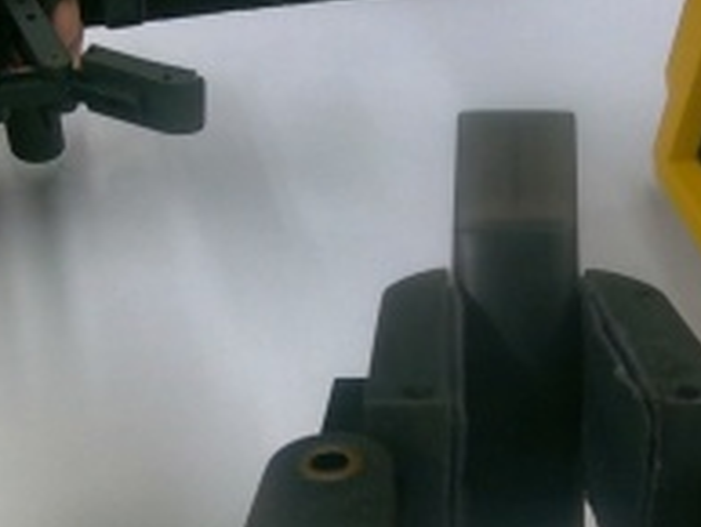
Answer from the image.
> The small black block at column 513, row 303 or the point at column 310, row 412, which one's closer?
The small black block at column 513, row 303
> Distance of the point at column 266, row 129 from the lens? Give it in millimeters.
Roughly 425 mm
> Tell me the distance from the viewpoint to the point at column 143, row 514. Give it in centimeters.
Roughly 29.0 cm
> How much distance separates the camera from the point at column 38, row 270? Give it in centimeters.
Roughly 36.9 cm
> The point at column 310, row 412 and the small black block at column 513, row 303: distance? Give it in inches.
Roughly 9.1 in
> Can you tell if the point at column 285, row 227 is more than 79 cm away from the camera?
Nope
